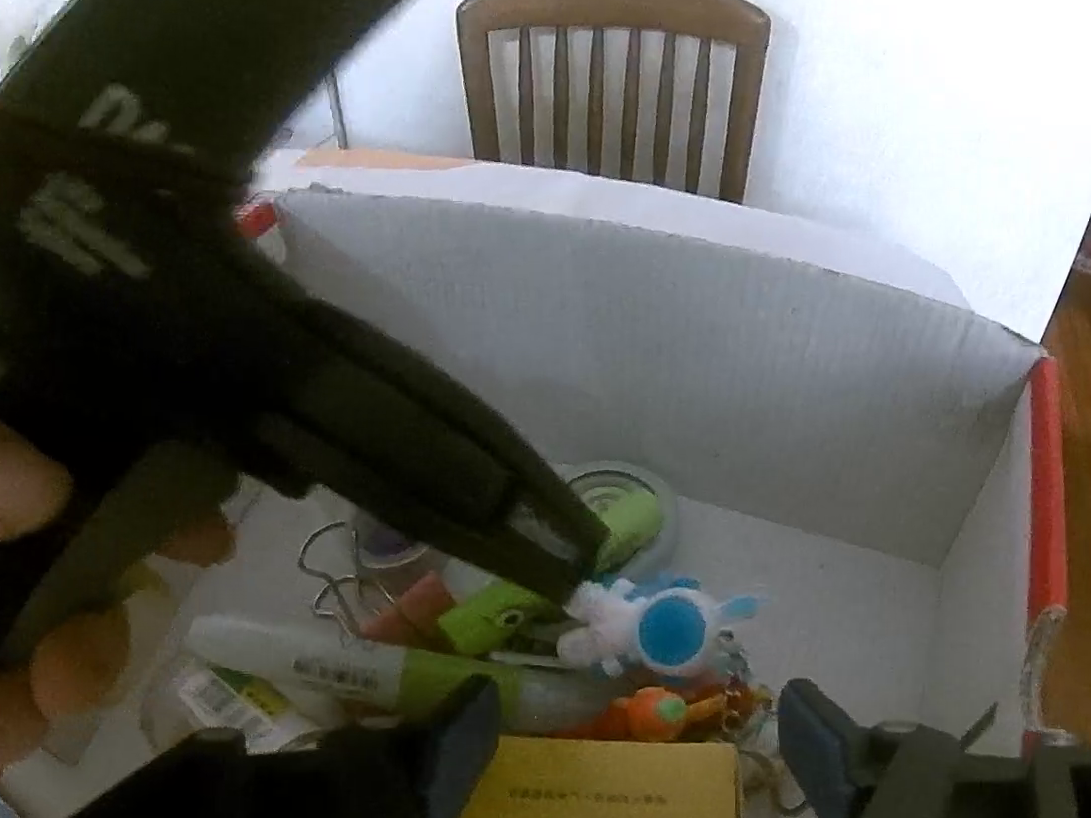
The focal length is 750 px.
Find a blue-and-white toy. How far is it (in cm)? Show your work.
Pixel: (659, 627)
Endpoints: (656, 672), (659, 584)
Span in the image = sqrt((659 - 656)^2 + (672 - 584)^2) = 88 px
Physical span ≈ 2.4 cm
Distance = focal length * physical span / span in the image = 750 * 2.4 / 88 = 20.5 cm
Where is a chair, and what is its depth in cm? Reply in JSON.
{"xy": [614, 88], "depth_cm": 100.7}
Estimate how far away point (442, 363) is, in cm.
28.0
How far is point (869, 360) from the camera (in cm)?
21.8
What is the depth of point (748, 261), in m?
0.212
